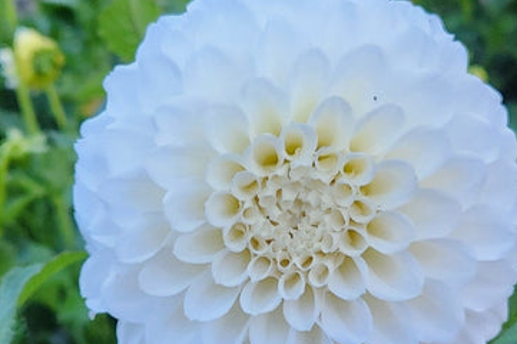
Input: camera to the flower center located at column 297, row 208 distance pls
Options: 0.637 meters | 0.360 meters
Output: 0.360 meters
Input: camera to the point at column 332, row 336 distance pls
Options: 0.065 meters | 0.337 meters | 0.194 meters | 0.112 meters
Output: 0.337 meters
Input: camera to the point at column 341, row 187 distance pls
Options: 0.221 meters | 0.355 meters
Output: 0.355 meters
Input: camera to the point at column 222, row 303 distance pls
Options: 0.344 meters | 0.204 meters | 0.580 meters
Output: 0.344 meters
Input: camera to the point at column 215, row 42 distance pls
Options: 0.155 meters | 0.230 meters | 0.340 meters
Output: 0.340 meters
